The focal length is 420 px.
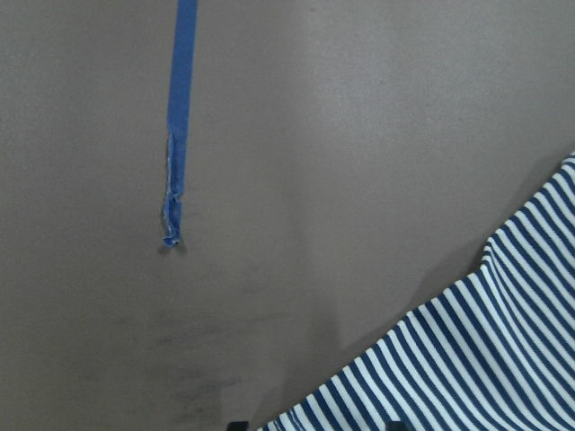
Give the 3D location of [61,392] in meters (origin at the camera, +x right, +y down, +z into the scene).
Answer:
(-0.092, 0.071, 0.170)

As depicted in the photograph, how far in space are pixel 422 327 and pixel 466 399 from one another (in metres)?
0.034

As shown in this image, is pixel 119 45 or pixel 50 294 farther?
pixel 119 45

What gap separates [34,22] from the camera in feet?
0.659

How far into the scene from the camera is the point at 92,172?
18.8cm

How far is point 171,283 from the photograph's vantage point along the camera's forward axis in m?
0.181

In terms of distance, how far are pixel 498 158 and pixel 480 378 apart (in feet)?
0.336

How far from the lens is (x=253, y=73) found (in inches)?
7.98

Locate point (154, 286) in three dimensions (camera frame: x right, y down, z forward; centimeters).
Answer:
(-5.8, 3.0, 18.0)

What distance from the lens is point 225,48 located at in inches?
8.04

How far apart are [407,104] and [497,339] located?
11.5 centimetres

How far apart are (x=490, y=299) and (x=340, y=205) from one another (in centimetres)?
7.6

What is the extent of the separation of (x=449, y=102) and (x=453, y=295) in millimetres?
95

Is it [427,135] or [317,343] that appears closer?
[317,343]

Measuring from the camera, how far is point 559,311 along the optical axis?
0.188m

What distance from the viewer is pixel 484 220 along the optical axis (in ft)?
0.643

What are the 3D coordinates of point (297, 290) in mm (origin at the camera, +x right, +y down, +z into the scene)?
(4, 32, 184)

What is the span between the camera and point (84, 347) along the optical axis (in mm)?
174

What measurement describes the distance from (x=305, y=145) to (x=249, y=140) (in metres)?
0.027

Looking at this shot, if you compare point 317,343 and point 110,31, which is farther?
point 110,31

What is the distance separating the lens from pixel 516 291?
0.621 feet
